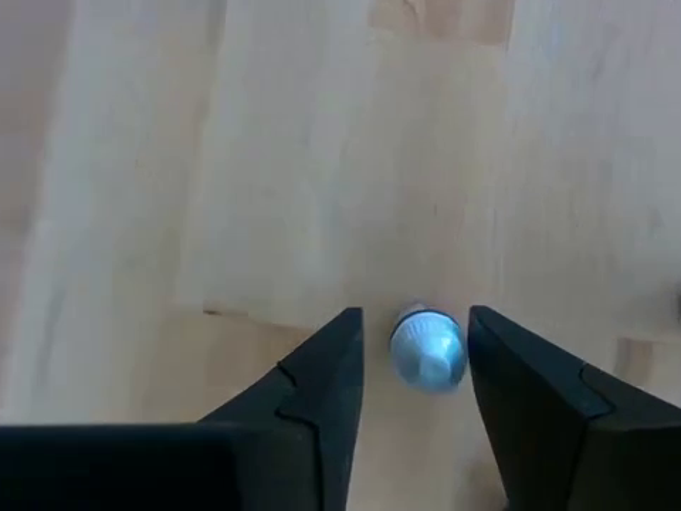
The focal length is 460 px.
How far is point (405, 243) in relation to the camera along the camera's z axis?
0.132 m

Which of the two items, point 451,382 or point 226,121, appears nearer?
point 451,382

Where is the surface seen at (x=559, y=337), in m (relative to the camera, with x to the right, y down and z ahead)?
(0.063, 0.023, 0.126)

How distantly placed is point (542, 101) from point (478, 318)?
7.3 cm

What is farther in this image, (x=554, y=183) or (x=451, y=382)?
(x=554, y=183)

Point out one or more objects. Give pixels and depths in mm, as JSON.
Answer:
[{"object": "tiny bottle", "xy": [429, 347], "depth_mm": 98}]

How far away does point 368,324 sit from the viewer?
132mm

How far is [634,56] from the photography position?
126 millimetres

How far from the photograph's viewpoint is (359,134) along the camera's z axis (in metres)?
0.134

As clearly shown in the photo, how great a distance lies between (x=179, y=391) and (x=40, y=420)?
0.042 meters

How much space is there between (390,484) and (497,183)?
91 millimetres

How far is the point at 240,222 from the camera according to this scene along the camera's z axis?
0.137 metres

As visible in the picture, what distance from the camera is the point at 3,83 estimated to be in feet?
0.479

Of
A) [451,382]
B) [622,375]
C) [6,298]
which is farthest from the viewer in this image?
[6,298]

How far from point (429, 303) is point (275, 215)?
0.051 meters

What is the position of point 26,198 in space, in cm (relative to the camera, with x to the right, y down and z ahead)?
(-9.3, -1.7, 14.4)

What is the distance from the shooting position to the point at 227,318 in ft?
0.448

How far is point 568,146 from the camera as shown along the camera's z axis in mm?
127
